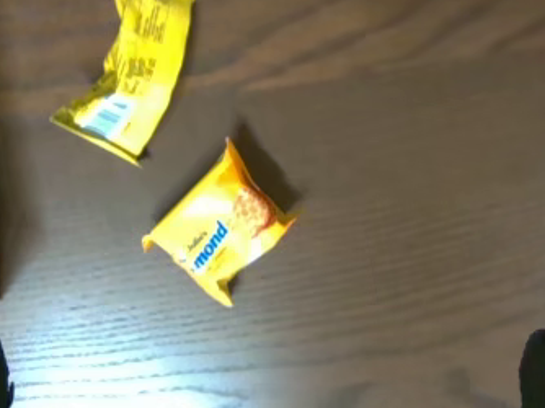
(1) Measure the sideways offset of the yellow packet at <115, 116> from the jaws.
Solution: 7.3 cm to the left
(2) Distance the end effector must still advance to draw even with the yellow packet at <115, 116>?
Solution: 18.8 cm
